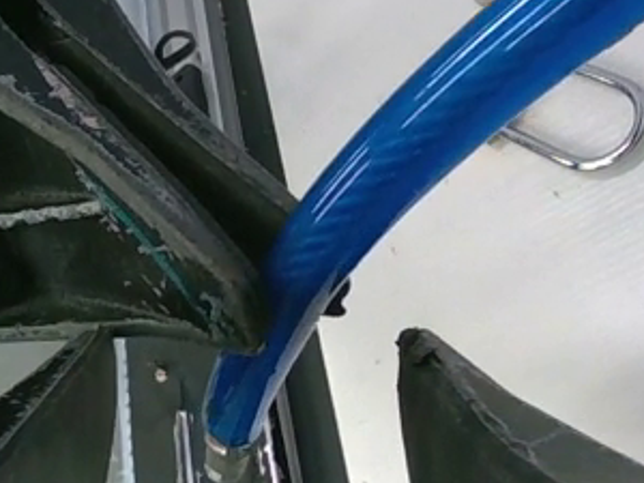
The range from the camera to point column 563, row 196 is 38 centimeters.
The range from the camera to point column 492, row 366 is 38 centimeters.
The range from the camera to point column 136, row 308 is 14 centimeters.
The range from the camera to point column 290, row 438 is 45 centimeters.
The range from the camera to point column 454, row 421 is 11 centimeters.
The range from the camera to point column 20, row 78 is 13 centimeters.
